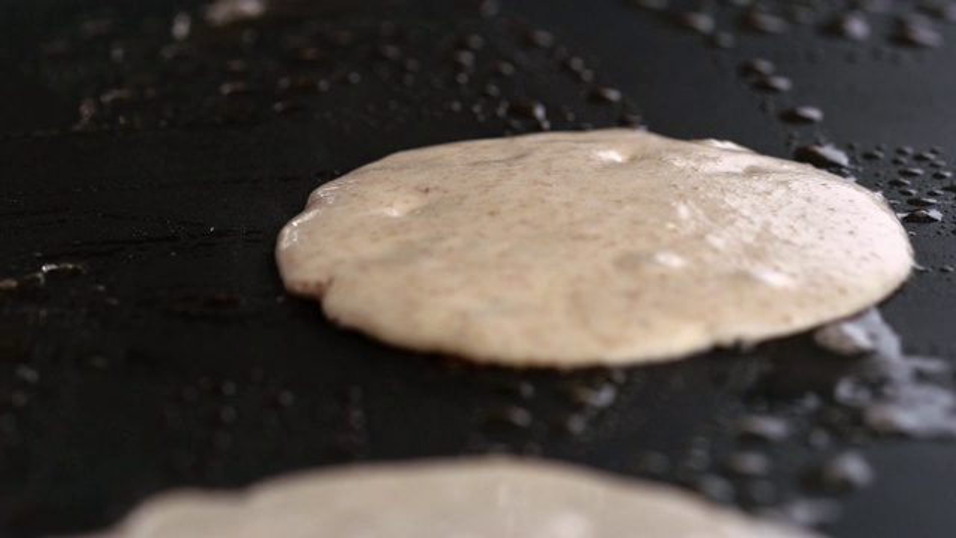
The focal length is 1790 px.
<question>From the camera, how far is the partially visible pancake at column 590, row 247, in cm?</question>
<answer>Close to 30.4 cm.</answer>
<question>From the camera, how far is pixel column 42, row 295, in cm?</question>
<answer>Close to 30.3 cm.</answer>
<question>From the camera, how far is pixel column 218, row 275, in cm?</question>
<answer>Close to 30.9 cm.</answer>
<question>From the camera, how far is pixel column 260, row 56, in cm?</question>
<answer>Close to 39.6 cm.</answer>
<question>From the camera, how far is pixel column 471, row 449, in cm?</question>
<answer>Close to 26.9 cm.</answer>
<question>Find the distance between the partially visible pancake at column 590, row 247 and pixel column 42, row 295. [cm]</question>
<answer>My estimate is 9.3 cm.</answer>
